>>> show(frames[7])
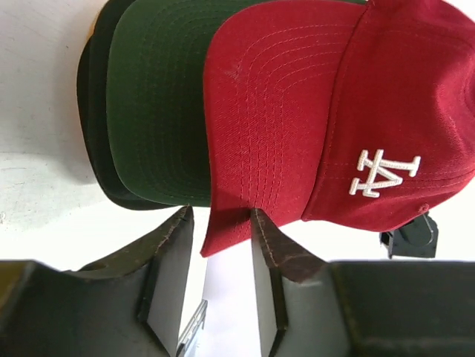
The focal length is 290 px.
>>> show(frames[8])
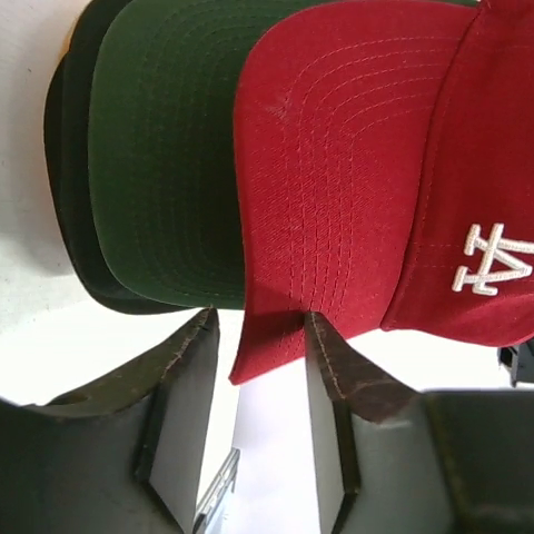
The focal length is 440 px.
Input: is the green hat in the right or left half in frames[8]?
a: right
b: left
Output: b
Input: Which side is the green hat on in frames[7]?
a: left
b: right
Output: a
